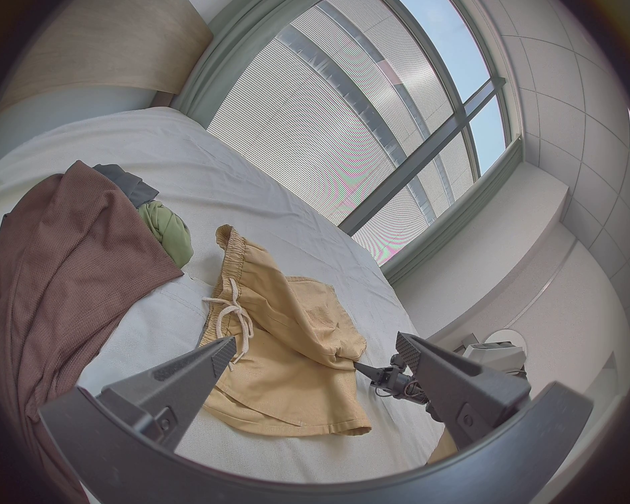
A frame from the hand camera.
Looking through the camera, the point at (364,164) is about 49 inches away.
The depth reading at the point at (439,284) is 68 inches.
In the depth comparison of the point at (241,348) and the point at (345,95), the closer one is the point at (241,348).
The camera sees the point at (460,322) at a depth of 67 inches.
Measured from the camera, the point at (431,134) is 47 inches away.
